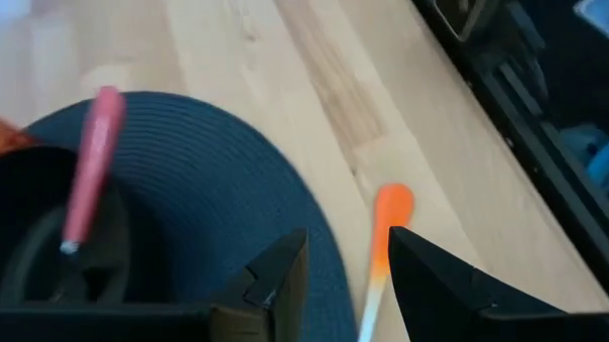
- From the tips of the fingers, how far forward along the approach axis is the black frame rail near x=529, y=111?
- Roughly 11.6 centimeters.
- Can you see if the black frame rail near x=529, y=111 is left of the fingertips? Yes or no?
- no
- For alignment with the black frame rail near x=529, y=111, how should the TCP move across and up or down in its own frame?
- Aligning the claw with the black frame rail near x=529, y=111 in the tool frame takes 13.1 centimeters right and 2.9 centimeters up.
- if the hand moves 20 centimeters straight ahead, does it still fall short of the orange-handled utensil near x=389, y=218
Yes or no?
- no
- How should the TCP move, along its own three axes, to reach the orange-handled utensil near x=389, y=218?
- It's 4.1 centimeters right, 3.7 centimeters down and 9.4 centimeters forward.
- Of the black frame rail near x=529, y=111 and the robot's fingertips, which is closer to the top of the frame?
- The black frame rail near x=529, y=111 is nearer the top of the frame than the robot's fingertips.
